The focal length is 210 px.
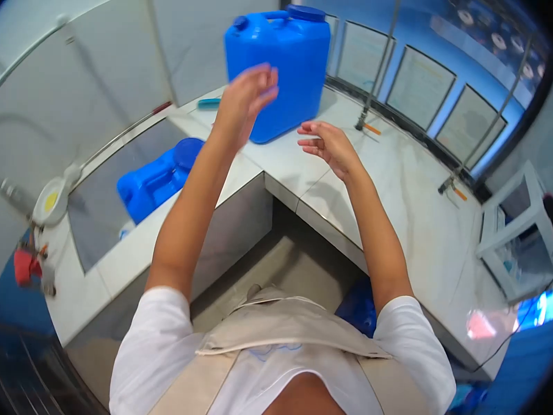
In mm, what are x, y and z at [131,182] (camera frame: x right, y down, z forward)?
(-411, -71, 503)

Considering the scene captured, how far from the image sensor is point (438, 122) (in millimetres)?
639

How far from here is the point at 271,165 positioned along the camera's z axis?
65.3 centimetres

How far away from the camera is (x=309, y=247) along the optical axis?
1420 mm

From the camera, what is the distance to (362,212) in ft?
1.136

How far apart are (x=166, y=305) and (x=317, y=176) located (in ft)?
1.776

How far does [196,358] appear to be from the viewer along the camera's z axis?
16.8 centimetres

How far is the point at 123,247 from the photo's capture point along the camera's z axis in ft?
1.668

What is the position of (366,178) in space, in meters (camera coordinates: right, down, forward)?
(0.152, -0.049, 0.335)

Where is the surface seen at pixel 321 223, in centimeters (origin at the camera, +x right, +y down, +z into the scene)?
(12.8, 4.5, 59.9)

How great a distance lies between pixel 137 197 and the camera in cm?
51.0

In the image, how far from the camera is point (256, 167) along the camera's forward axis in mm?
648

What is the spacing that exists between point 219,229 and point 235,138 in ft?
1.538

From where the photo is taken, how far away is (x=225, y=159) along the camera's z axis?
277 mm
